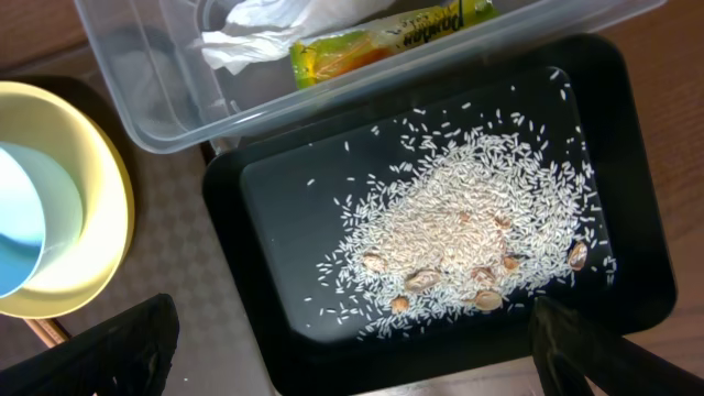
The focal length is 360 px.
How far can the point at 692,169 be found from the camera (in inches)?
9.62

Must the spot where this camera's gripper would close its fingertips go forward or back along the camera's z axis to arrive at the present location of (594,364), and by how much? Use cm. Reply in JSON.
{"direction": "back", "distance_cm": 2.4}

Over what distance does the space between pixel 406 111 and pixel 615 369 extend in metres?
0.211

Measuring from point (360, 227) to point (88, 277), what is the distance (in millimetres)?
233

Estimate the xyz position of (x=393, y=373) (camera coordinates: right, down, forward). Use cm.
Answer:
(3.2, 12.8, 25.7)

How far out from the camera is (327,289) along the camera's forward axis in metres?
0.280

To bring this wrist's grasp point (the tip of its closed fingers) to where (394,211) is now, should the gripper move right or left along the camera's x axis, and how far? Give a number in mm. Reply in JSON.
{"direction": "right", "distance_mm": 34}

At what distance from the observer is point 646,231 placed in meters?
0.227

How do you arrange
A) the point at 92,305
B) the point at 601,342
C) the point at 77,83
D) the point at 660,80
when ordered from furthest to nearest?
the point at 92,305
the point at 77,83
the point at 660,80
the point at 601,342

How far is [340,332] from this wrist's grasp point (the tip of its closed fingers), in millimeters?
204

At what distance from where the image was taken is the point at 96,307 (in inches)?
11.94

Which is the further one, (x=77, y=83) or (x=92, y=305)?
(x=92, y=305)

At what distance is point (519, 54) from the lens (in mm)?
229

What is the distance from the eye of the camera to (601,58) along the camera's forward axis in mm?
211

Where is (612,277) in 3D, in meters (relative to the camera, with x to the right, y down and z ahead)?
(0.192, 0.059, 0.257)

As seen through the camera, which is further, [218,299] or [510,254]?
[218,299]

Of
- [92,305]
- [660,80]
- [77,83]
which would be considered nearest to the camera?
[660,80]

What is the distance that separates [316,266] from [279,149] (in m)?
0.095

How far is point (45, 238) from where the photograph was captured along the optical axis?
0.244 meters

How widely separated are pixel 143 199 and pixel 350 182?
168 millimetres

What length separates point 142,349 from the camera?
80 millimetres

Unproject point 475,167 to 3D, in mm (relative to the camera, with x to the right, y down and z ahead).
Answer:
(91, -20, 255)

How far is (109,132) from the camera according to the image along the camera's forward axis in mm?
281

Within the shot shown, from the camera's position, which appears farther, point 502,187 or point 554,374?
point 502,187

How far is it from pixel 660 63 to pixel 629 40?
26mm

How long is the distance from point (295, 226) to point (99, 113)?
17.9 cm

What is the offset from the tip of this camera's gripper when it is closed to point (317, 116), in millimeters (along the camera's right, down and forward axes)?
(-19, -85, 129)
